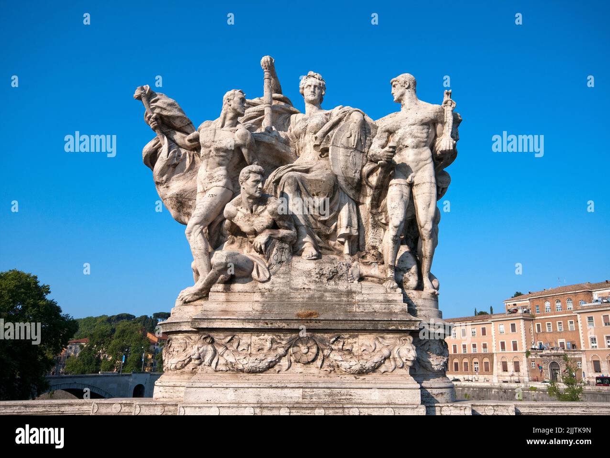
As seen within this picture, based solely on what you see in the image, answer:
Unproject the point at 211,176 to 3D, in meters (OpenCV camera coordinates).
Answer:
(-1.85, -1.04, 9.47)

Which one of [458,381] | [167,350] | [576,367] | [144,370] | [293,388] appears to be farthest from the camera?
[144,370]

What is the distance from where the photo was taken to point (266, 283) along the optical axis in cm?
808

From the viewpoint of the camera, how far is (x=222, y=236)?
9.74 metres

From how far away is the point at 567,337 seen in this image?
54.6 meters

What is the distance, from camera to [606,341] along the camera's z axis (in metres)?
49.1

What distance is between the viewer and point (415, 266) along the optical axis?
9054mm

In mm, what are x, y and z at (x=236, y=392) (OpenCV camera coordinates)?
(-1003, 2407, 7051)

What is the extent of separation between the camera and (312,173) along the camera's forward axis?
9180mm

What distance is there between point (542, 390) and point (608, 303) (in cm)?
1986

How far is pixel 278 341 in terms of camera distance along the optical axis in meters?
7.57

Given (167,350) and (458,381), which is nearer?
(167,350)

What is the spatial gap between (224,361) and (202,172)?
3944 mm

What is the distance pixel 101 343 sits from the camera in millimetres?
76825

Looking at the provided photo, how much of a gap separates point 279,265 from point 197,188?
2664 millimetres

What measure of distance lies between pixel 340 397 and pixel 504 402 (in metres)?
2.78

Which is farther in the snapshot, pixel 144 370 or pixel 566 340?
pixel 144 370

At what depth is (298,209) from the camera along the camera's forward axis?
8843 mm

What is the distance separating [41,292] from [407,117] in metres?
33.4

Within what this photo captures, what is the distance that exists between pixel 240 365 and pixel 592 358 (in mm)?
54201

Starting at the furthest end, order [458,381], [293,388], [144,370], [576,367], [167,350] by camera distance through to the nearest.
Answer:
[144,370] > [458,381] > [576,367] > [167,350] > [293,388]

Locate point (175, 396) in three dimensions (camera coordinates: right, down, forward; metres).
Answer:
(-2.10, 2.72, 7.77)

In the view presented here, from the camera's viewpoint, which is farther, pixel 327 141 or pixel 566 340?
pixel 566 340
